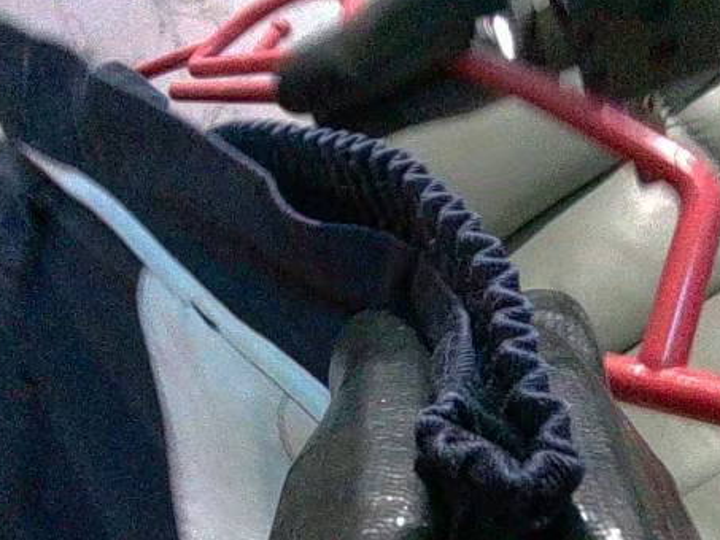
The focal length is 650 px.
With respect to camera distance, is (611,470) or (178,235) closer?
(611,470)

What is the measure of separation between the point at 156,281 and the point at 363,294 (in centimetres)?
7.6

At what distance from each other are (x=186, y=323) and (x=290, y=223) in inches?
2.07

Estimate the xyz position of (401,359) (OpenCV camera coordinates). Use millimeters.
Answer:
(5, 10, 72)

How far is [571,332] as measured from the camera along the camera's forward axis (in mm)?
75

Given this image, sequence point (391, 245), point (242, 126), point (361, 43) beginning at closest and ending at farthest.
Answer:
point (391, 245) → point (242, 126) → point (361, 43)

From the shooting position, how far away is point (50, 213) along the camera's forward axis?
0.222 meters

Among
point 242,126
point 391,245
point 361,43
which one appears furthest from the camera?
point 361,43

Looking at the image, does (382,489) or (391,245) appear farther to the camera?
(391,245)

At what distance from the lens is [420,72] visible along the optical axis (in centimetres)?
18.1

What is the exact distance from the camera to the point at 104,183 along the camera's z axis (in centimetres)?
17.6

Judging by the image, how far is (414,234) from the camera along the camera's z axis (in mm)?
87

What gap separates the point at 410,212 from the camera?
8.8 cm

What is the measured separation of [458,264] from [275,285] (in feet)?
0.171

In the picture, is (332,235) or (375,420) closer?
(375,420)

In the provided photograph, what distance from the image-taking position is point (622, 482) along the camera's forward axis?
5.7cm

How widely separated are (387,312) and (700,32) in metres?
0.116

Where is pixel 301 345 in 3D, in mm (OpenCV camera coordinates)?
(-11, 14, 119)

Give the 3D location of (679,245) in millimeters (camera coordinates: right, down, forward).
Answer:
(62, -5, 121)

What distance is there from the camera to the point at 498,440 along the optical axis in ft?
0.200

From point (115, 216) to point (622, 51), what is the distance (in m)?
0.134

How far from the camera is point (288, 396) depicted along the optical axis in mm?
126
